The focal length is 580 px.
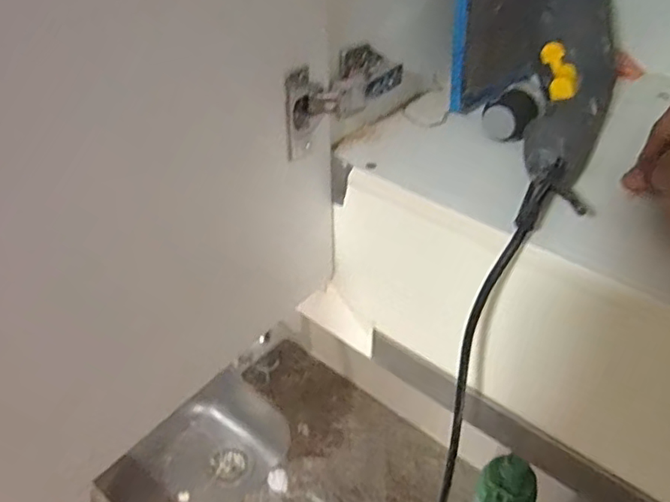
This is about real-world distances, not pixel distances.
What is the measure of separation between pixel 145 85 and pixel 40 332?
0.515ft

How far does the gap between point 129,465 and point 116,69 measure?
47.39 inches

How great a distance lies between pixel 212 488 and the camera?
1.34m

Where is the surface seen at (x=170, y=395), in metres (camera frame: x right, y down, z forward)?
(-0.114, 0.100, 0.401)

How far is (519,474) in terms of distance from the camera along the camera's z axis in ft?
2.58

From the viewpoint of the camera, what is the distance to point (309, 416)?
1.22m

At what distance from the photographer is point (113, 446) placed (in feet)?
1.24

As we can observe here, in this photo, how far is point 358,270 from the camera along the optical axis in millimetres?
496

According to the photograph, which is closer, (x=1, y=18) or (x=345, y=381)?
(x=1, y=18)

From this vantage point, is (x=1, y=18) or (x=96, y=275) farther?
(x=96, y=275)

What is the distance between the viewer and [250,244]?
16.64 inches

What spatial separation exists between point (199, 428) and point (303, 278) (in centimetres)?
110.3

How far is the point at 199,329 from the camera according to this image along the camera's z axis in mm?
410

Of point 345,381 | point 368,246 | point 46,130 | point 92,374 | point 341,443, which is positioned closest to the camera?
point 46,130

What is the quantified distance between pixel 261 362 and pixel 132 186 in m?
0.99

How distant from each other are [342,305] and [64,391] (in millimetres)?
246

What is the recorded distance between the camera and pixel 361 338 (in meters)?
0.53

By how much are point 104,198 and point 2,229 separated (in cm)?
6.0

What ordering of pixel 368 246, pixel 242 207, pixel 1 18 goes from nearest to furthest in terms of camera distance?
1. pixel 1 18
2. pixel 242 207
3. pixel 368 246

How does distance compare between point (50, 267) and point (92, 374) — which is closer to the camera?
point (50, 267)

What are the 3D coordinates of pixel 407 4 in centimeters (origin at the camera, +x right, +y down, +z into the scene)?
(5.7, -19.4, 45.2)

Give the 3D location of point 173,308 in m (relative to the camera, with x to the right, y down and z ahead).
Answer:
(-0.111, 0.039, 0.397)

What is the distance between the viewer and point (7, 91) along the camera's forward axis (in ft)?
0.87
